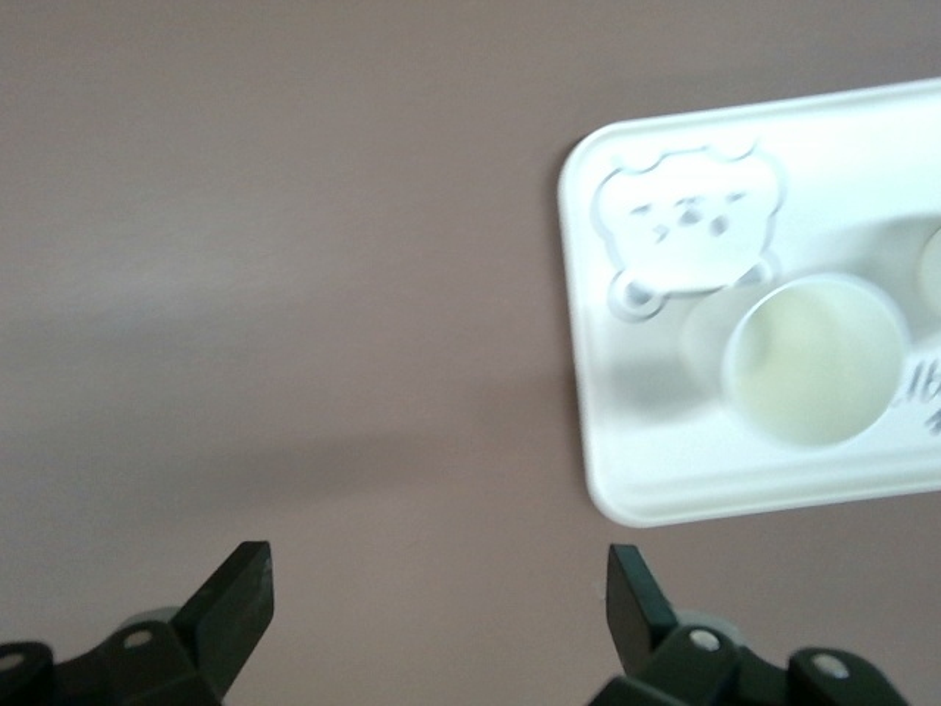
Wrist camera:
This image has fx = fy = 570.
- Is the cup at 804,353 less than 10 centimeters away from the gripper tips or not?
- no
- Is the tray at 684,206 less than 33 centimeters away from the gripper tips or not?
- yes
